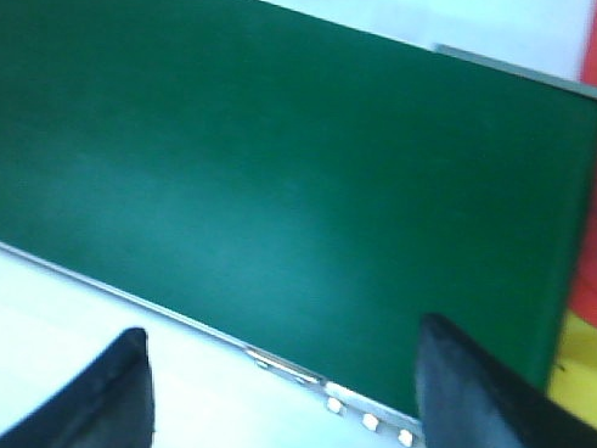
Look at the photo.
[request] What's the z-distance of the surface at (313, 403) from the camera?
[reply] 29.6 cm
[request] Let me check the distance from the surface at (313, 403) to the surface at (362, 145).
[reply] 12.9 cm
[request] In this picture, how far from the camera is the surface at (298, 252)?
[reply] 24.5 cm
